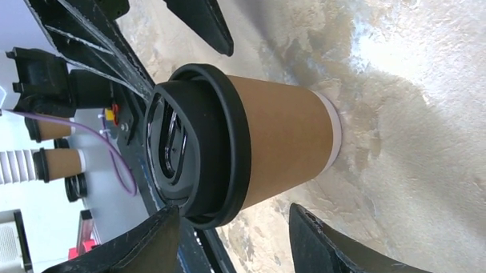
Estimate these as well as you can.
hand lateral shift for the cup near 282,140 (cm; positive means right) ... 2.5
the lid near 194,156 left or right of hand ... left
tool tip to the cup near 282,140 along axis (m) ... 0.033
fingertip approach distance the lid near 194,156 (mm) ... 16
